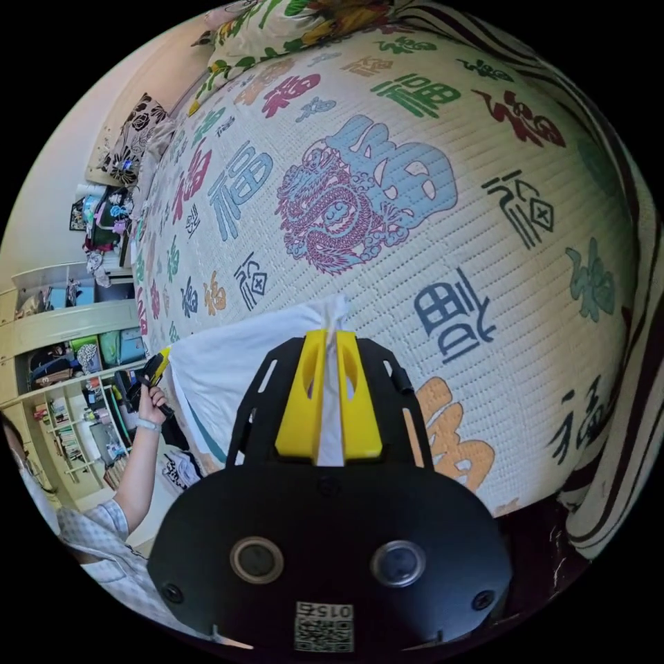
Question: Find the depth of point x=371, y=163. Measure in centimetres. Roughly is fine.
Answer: 13 centimetres or so.

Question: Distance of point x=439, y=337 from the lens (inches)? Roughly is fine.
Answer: Roughly 6 inches.

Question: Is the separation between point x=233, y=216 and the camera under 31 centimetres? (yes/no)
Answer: Yes

